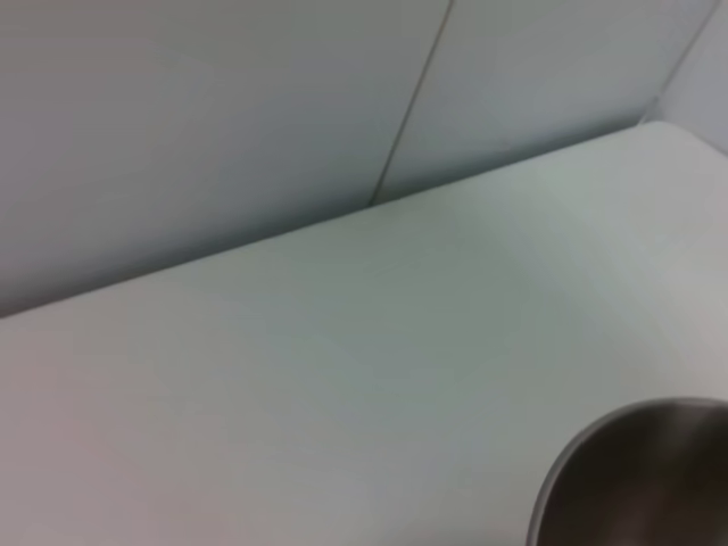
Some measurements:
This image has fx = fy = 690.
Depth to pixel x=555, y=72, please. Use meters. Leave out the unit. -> 0.507
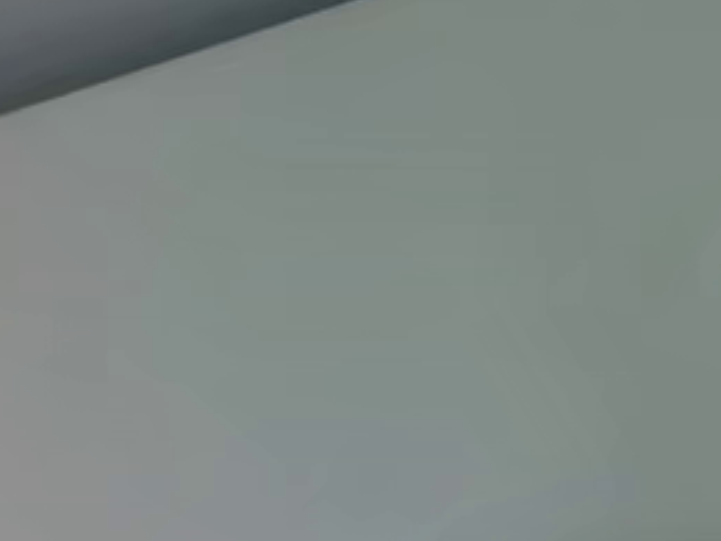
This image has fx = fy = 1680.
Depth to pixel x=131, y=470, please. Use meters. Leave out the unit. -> 0.306
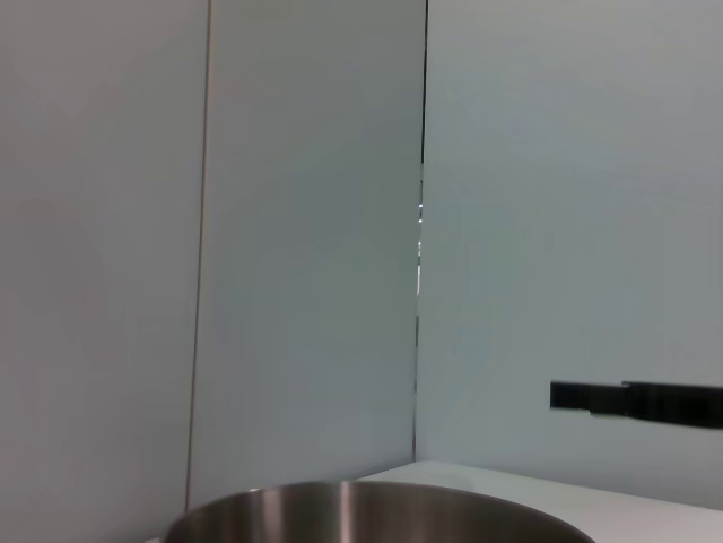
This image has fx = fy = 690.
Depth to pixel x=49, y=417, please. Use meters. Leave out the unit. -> 0.535
